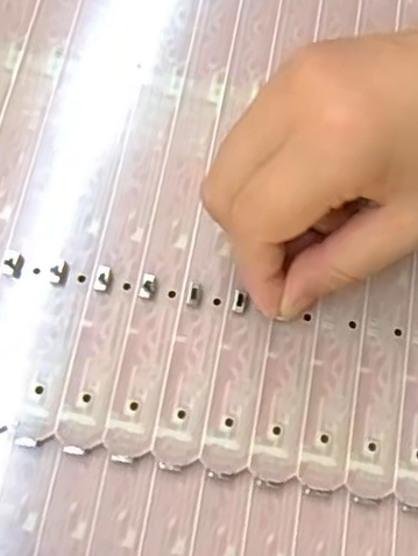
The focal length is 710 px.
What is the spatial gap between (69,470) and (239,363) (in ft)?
0.230

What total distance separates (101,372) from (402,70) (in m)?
0.147

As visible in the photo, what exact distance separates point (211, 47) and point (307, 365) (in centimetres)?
14.0

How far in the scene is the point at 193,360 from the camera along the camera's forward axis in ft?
0.862

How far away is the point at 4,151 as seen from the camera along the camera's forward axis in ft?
0.937

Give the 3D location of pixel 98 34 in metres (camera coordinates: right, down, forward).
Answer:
(-0.047, -0.105, 0.300)

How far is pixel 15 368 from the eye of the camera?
0.864ft

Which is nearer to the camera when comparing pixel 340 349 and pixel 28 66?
pixel 340 349

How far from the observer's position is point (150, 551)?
25.0cm

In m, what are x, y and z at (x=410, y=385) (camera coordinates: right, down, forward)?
(0.074, 0.039, 0.259)

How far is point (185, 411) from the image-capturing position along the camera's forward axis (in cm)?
25.8

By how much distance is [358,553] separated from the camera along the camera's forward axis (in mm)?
248

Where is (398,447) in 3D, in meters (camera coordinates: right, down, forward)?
(0.068, 0.060, 0.253)

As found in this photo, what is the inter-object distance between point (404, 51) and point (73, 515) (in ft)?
0.626

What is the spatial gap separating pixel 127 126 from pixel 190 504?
0.147 metres

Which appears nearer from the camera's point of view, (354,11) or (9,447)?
(9,447)

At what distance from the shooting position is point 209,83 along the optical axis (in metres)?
0.292

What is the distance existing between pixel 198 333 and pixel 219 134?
82 mm

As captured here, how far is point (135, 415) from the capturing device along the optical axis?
0.847ft

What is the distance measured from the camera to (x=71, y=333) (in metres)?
0.265
